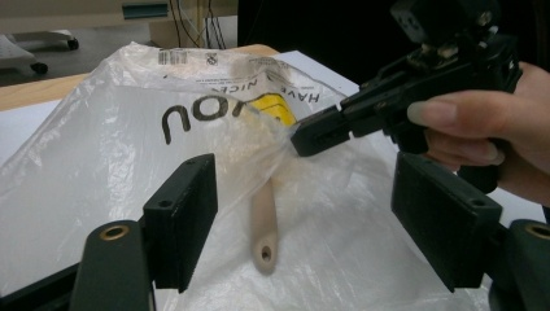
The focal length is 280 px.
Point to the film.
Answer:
(263, 224)

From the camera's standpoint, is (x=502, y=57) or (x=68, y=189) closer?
(x=502, y=57)

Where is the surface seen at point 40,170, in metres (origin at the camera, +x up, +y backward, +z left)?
(-0.013, -0.253, 0.213)

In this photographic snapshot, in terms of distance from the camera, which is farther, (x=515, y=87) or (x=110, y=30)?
(x=110, y=30)

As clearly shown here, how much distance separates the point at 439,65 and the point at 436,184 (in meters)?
0.116

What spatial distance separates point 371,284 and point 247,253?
0.105 meters

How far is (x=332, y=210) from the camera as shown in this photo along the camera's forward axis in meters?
0.284

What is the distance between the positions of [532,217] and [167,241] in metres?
0.404

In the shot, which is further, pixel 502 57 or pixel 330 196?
pixel 330 196

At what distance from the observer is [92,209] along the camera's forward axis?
238mm

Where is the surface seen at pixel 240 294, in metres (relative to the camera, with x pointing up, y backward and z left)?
(-0.103, -0.208, 0.026)

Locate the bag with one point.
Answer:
(118,161)

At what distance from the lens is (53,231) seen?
21.9cm

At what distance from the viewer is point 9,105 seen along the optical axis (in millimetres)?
349

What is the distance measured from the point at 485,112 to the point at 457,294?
0.171 meters

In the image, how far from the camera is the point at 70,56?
1.644m

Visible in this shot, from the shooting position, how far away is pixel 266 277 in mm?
220

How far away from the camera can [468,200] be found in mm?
70

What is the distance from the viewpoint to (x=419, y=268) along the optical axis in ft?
0.813
